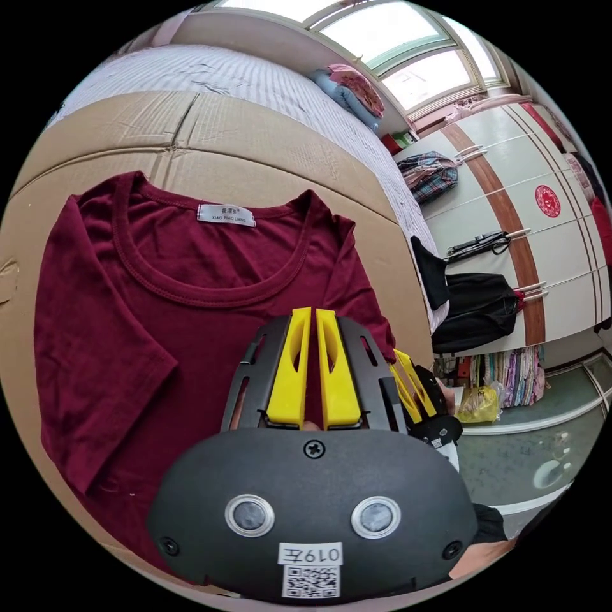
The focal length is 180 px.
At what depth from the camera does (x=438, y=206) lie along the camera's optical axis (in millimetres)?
1797

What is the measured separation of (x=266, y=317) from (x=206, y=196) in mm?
205

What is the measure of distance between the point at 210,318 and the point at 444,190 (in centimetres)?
278.0

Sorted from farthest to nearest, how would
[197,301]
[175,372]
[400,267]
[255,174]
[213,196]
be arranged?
1. [400,267]
2. [255,174]
3. [213,196]
4. [197,301]
5. [175,372]

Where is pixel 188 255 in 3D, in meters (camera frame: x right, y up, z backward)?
(-0.144, 0.065, -0.182)

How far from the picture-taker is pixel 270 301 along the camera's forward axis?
0.787 feet

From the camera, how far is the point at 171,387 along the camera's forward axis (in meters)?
0.14

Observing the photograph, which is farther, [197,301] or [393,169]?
[393,169]

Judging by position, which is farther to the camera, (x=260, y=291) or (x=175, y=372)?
(x=260, y=291)

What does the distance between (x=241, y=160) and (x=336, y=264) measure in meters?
0.28

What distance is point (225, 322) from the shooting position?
19.7 cm

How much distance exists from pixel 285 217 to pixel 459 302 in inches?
89.01

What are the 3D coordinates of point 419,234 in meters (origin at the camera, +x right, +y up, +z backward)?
(0.731, 0.497, -0.998)

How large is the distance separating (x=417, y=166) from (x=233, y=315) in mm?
2862

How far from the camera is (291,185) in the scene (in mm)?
326

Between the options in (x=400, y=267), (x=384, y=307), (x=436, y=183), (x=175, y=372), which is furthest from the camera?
(x=436, y=183)

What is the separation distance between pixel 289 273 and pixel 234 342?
0.13 metres

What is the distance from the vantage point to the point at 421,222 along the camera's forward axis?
3.830ft

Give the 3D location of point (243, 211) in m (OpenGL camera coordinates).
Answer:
(-0.095, 0.143, -0.230)

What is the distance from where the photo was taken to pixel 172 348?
6.10 inches

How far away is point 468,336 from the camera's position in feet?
5.25

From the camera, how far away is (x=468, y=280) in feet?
5.17
